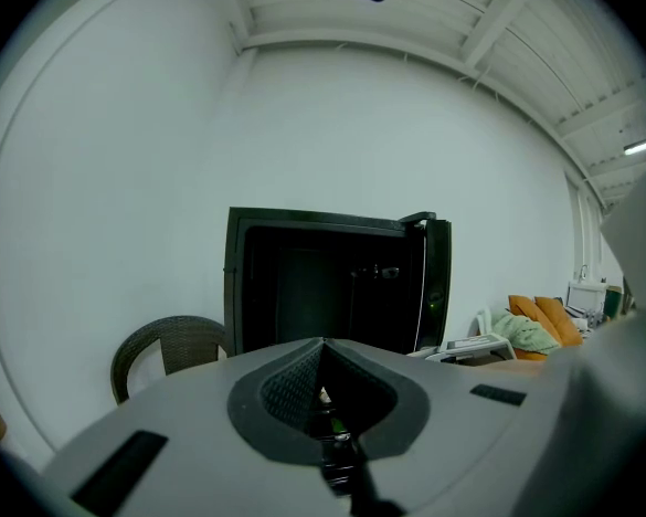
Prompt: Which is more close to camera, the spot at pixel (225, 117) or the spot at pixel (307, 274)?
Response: the spot at pixel (307, 274)

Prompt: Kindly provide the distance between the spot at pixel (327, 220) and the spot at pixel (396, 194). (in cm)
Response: 70.2 centimeters

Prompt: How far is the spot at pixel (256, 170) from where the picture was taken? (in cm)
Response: 75.3 centimeters

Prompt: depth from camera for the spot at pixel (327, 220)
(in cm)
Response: 28.7 centimeters

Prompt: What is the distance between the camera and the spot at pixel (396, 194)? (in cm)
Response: 80.9 centimeters

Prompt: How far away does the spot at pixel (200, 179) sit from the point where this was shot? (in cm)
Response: 72.8 centimeters

